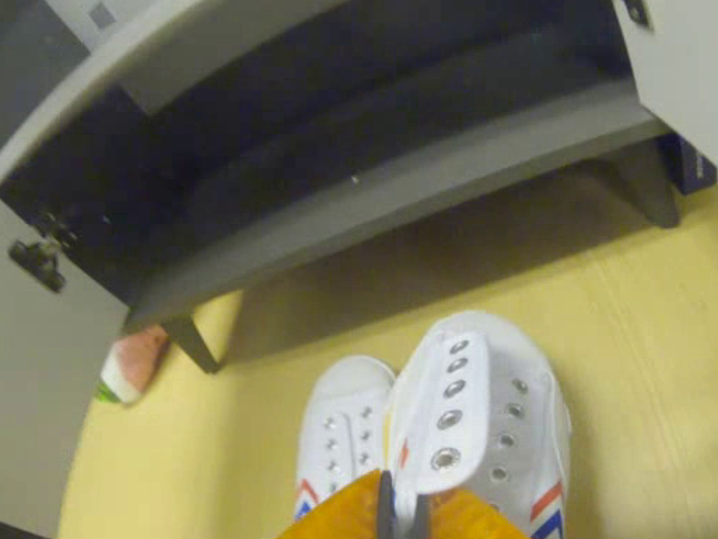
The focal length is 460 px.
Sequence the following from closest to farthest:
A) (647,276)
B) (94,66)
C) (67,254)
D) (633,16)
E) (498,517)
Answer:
(498,517) < (633,16) < (94,66) < (647,276) < (67,254)

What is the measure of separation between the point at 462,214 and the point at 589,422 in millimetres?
261

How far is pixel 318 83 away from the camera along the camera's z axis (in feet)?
1.644

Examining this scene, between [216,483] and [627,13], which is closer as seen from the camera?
[627,13]

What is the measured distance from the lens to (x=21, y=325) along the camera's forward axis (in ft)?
0.891

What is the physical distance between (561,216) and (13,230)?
1.558ft

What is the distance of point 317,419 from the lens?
0.290 metres

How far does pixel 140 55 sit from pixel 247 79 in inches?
11.86

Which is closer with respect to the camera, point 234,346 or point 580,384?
point 580,384

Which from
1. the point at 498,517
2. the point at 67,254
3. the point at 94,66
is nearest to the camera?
the point at 498,517

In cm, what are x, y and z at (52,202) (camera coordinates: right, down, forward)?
(-28.1, -7.2, 33.6)

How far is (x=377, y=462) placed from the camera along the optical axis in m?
0.246

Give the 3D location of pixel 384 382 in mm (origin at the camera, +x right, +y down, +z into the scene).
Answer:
(16, 86, 289)

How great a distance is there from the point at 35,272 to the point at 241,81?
348 millimetres

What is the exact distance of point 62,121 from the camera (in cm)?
26.0

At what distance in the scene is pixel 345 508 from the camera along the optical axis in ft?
0.379

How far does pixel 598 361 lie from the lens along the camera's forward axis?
10.11 inches

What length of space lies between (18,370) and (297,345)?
0.252 m

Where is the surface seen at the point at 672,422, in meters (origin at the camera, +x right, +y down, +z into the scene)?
(0.183, 0.101, 0.202)

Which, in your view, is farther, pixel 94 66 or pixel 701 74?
pixel 94 66

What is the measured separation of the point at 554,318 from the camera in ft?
0.976

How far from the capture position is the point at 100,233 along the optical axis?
382mm

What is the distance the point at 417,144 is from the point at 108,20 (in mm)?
446
